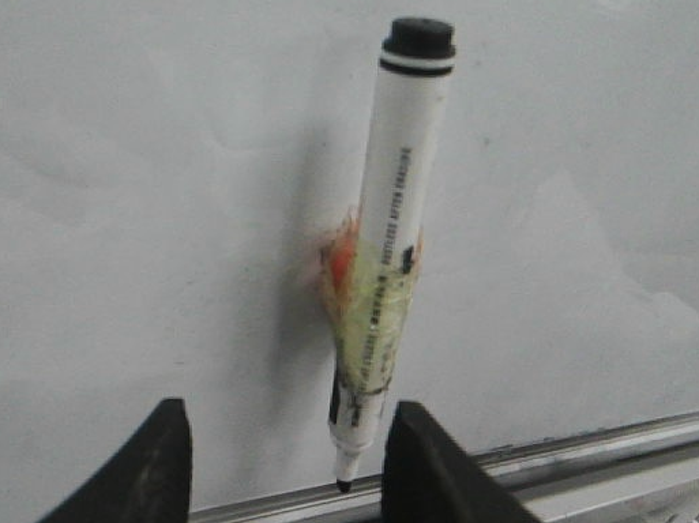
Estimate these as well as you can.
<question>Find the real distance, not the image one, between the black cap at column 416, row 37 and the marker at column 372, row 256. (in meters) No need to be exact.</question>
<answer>Estimated: 0.05 meters.</answer>
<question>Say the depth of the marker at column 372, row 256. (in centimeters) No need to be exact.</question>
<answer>Approximately 15 centimeters.</answer>
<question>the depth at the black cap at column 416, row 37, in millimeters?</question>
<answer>Depth: 127 millimeters.</answer>
